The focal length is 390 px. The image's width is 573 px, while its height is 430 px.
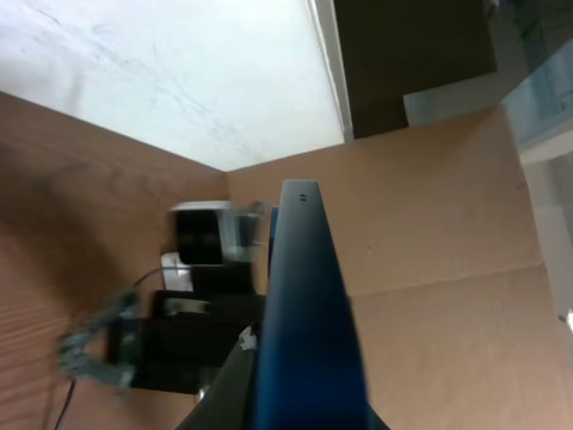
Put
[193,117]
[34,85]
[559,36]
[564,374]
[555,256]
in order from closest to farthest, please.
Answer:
1. [34,85]
2. [193,117]
3. [564,374]
4. [559,36]
5. [555,256]

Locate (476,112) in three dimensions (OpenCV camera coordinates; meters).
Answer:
(0.474, -0.254, 0.958)

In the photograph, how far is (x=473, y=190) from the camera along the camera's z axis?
0.958 metres

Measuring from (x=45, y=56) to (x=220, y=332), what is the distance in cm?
33.0

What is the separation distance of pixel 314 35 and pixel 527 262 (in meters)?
0.797

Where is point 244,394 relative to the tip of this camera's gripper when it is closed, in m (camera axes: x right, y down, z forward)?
(-0.007, -0.004, -0.030)

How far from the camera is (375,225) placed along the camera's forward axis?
102.4 cm

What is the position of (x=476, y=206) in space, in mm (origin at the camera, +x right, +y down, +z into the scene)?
(472, -22, 956)

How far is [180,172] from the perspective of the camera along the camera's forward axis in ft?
2.787

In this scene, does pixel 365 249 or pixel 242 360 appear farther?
pixel 365 249

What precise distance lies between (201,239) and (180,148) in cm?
56.7

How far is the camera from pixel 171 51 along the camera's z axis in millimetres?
411

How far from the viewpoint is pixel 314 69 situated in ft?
1.744

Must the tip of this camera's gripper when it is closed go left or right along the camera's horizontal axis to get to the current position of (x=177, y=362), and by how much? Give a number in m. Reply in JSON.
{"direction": "left", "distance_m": 0.074}

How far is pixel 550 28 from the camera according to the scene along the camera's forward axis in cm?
275.3

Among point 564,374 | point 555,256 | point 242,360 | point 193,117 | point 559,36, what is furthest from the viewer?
point 555,256

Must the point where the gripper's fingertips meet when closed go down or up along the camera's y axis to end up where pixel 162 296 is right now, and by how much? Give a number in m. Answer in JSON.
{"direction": "down", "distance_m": 0.027}

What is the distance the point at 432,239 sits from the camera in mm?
984

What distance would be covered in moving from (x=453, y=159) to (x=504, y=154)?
0.118 m

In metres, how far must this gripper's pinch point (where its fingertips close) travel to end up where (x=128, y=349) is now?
0.196

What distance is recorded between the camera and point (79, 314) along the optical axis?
48.1 centimetres

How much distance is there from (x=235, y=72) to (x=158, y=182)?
33.4 centimetres

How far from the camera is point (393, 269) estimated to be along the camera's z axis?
1.011 meters

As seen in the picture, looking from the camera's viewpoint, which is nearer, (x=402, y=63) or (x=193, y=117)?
(x=193, y=117)

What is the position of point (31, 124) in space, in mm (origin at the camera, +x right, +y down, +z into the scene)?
(-308, -109, 468)

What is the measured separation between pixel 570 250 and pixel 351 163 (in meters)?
2.911
